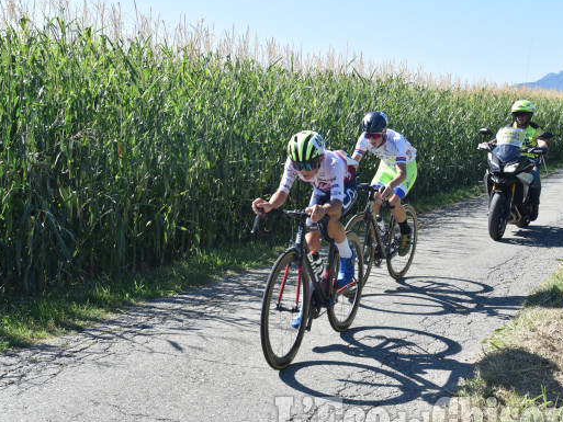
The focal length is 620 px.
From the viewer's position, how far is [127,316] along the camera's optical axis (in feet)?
19.3

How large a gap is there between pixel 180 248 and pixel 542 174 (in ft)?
47.0

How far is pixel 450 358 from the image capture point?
4.88 m

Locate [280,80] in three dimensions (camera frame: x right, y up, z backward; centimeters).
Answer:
(-2, 230, -1093)

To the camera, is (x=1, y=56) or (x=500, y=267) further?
(x=500, y=267)

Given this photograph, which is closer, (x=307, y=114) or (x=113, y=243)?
(x=113, y=243)

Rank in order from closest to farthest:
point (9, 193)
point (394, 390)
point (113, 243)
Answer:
point (394, 390), point (9, 193), point (113, 243)

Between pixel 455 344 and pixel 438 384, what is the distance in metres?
0.88

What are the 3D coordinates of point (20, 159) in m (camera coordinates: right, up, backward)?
(-2.45, 0.48, -5.87)

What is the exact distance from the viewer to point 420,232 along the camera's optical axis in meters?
10.3

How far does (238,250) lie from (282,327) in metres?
3.64

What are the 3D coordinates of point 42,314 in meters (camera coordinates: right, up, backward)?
(-2.15, -0.93, -5.60)

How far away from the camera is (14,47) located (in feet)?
23.8

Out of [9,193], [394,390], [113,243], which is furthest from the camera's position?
[113,243]

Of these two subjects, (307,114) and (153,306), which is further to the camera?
(307,114)

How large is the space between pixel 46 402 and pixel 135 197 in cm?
323

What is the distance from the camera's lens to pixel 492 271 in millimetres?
7763

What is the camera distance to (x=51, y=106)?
253 inches

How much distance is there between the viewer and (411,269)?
7893mm

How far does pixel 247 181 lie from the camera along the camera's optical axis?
870cm

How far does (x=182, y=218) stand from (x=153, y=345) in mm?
2679

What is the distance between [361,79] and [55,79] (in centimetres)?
845

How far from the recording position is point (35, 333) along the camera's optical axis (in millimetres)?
5281
